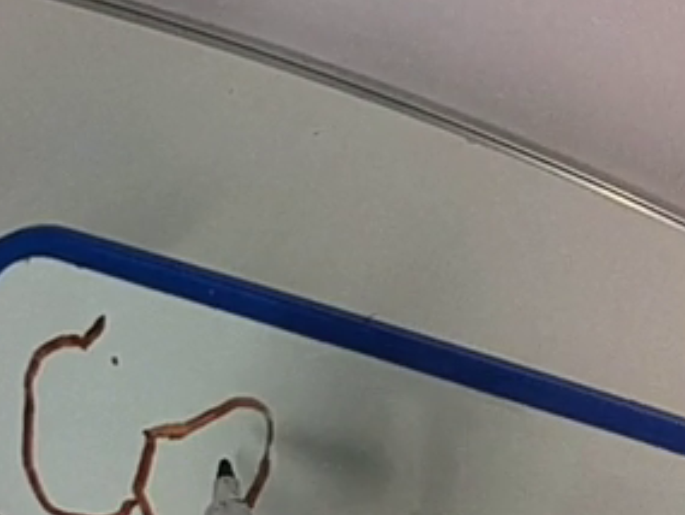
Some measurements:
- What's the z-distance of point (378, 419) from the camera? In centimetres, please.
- 15.4 centimetres from the camera.
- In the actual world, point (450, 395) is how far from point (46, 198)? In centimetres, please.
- About 35.5 centimetres, straight-line.
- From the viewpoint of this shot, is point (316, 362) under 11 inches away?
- Yes
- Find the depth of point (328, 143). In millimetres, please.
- The depth is 504 millimetres.
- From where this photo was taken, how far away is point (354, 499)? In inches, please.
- Somewhere near 6.3 inches.
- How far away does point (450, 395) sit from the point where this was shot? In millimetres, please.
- It's about 151 millimetres away.
